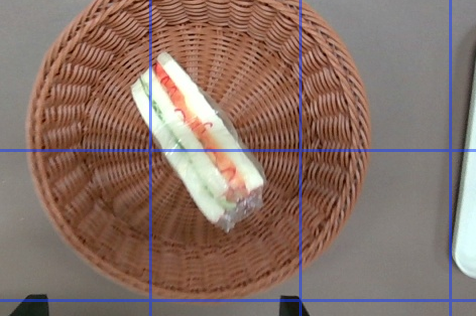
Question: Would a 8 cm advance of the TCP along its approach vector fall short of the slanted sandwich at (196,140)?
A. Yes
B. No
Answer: A.

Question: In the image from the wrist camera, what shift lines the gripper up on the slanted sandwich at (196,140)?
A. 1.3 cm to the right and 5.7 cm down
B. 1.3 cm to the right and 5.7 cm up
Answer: B.

